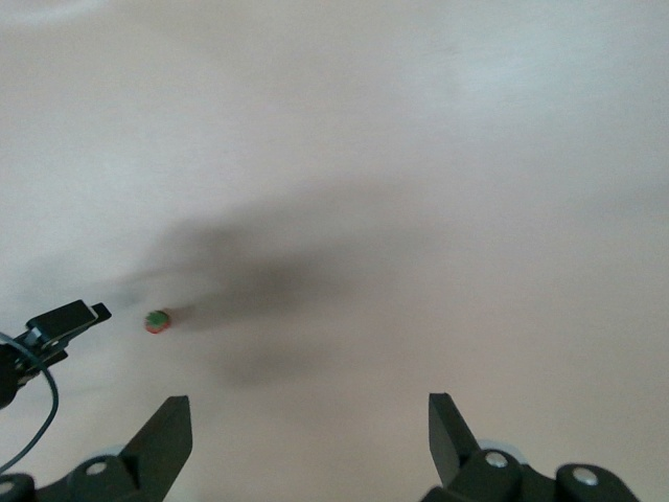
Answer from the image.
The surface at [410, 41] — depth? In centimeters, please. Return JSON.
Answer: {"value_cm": 45.0}
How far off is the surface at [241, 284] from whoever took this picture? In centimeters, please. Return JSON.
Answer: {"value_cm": 57.1}
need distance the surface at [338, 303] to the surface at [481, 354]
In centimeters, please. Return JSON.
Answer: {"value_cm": 20.5}
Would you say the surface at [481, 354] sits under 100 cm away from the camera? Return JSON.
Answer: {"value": true}
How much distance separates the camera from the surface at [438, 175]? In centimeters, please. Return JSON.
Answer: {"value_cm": 48.7}
